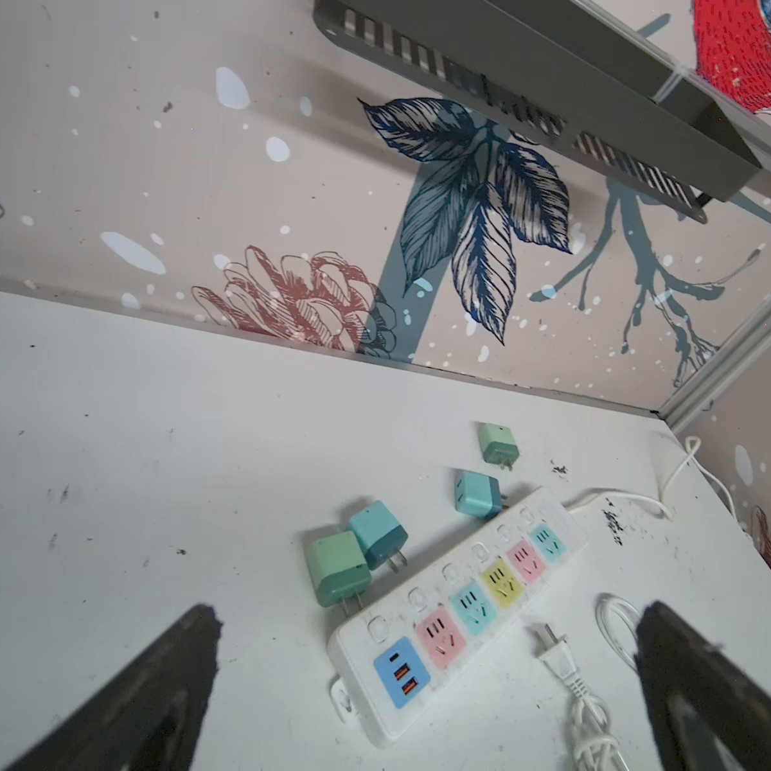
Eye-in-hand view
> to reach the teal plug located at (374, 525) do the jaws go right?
No.
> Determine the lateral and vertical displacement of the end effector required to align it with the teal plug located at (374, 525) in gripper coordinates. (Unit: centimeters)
4.3 cm to the left, then 20.4 cm down.
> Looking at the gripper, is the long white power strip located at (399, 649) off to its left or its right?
Left.
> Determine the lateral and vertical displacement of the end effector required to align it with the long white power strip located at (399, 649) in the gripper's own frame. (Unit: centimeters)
1.6 cm to the left, then 23.2 cm down.
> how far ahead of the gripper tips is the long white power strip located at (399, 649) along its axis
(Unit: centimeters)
14.6 cm.
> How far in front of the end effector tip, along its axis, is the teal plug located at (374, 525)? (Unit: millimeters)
236 mm.
